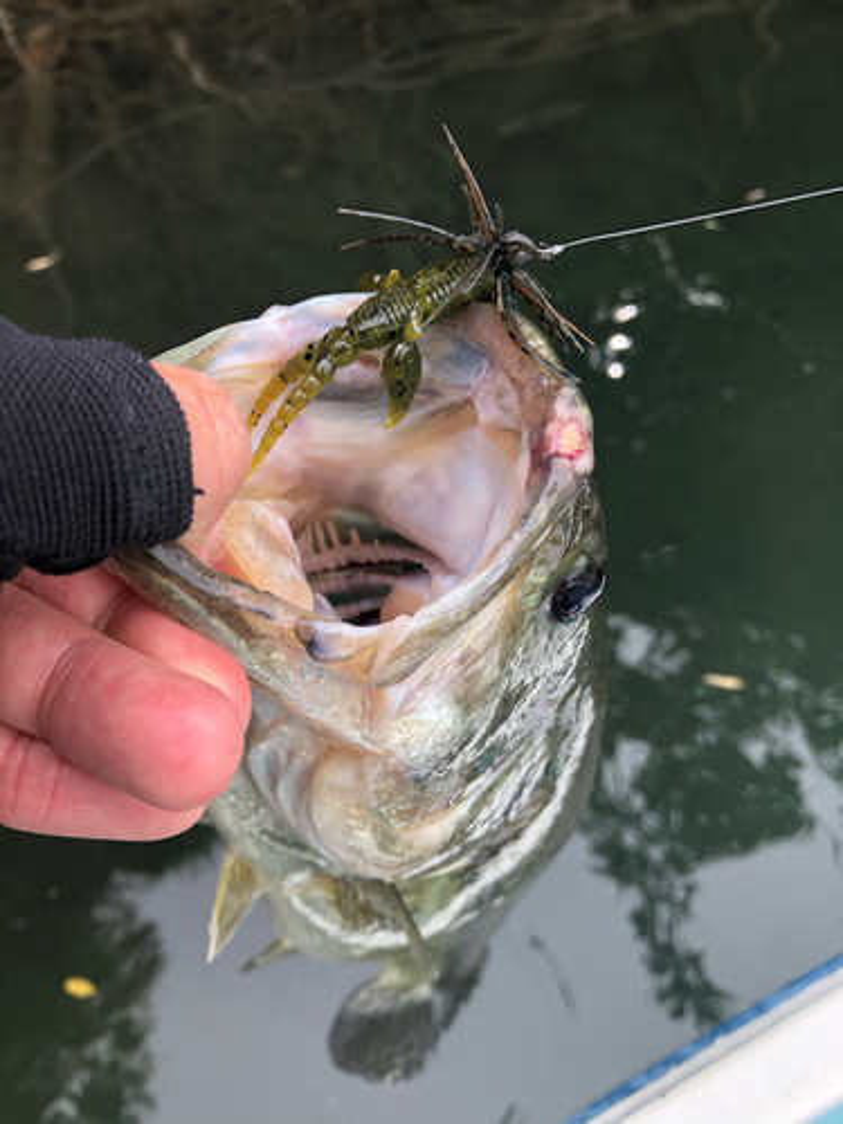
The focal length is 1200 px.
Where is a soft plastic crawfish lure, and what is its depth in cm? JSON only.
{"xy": [419, 309], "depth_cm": 28.1}
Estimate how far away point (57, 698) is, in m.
0.283
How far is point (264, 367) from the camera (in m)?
0.296
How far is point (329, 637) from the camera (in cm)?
26.0
